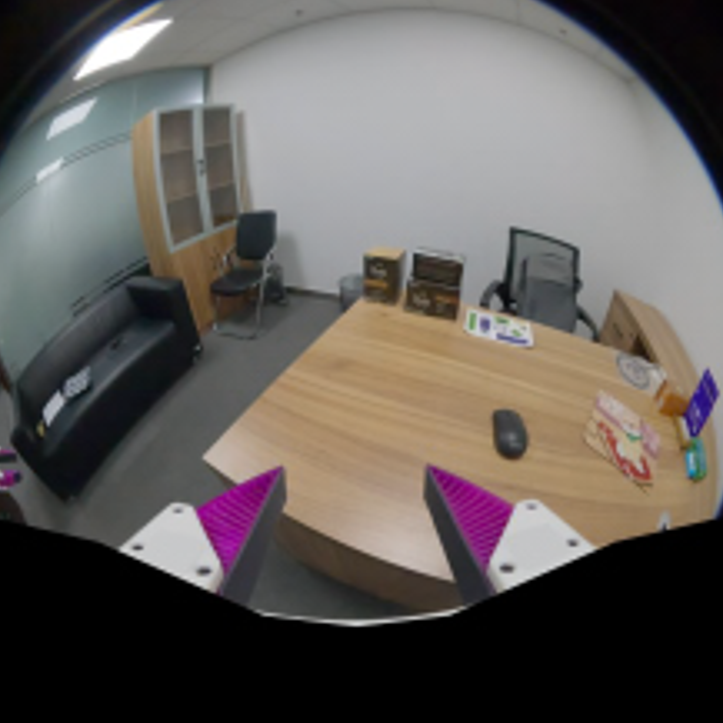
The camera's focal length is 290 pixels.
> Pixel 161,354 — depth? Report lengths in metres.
1.441m
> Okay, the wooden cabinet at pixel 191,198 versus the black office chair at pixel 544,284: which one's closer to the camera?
the black office chair
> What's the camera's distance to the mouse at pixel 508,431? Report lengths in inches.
17.6in
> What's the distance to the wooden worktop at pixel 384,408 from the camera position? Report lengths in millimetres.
540mm
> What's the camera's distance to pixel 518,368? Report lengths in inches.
24.4in
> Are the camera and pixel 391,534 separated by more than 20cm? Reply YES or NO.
YES
